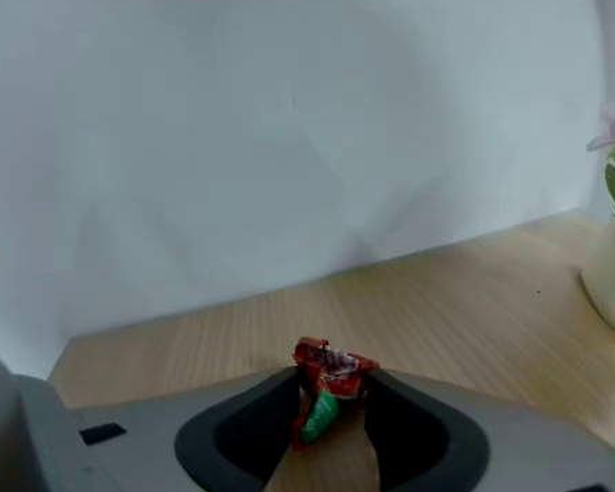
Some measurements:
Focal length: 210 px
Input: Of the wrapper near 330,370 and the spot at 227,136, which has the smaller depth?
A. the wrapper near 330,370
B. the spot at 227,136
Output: A.
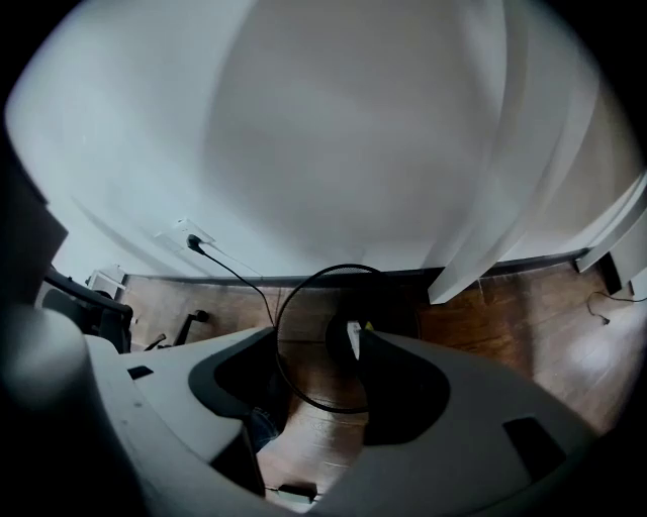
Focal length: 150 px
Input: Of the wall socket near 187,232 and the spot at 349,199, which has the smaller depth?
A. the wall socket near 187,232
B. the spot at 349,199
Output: B.
